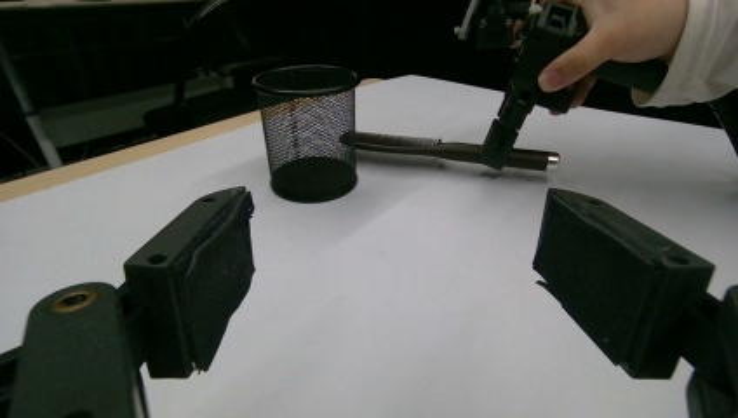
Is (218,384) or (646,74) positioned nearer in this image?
(218,384)

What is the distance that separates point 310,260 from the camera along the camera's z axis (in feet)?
0.89

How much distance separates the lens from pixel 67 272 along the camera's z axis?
0.26m

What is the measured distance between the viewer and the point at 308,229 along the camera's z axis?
0.30 metres

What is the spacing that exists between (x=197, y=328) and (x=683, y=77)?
0.36 meters

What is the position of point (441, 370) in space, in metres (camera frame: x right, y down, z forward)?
(0.038, 0.085, 0.199)

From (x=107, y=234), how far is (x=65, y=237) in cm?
3.0

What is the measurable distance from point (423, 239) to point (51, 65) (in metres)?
1.77

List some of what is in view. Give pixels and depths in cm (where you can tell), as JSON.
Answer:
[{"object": "comb", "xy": [436, 148], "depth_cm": 37.6}, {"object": "black mesh cup", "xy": [307, 131]}]

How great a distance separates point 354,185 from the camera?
1.182 ft

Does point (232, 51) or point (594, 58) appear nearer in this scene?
point (594, 58)

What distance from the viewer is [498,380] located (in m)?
0.19

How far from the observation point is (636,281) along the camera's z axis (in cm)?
7.3

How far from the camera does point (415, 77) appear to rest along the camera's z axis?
28.24 inches

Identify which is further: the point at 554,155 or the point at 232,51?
the point at 232,51

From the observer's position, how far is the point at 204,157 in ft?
1.37

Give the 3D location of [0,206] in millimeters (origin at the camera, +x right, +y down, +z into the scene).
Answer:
(-325, -3, 332)

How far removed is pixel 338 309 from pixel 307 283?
32 mm
